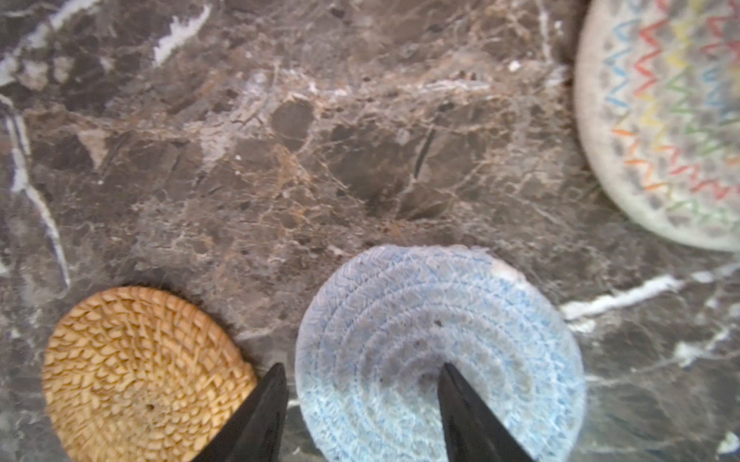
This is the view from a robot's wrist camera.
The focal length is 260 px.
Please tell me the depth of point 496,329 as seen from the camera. approx. 9.1 cm
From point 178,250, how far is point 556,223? approx. 14.6 cm
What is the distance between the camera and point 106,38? approx. 9.9 cm
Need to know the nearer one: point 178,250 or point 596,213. point 596,213
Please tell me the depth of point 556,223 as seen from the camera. approx. 9.0 cm
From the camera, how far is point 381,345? approx. 9.6 cm
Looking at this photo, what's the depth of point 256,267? approx. 10.5 cm
